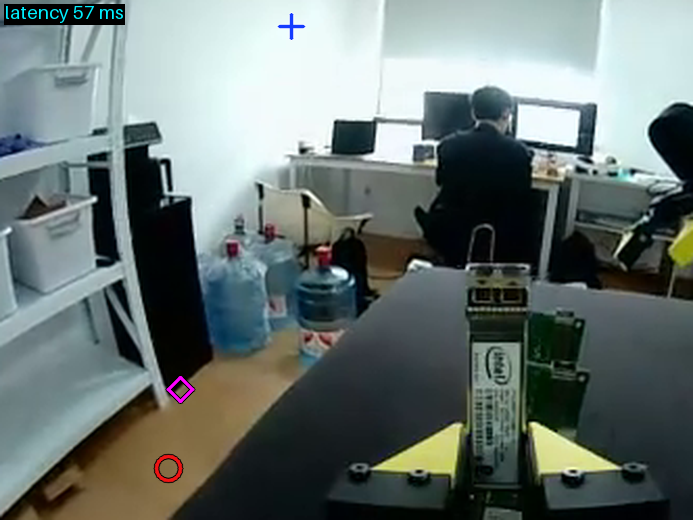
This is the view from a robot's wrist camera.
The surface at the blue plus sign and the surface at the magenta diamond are 7 feet apart.
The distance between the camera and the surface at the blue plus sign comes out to 9 feet.
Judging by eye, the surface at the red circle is 4 feet from the camera.
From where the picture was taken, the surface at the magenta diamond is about 6 feet away.
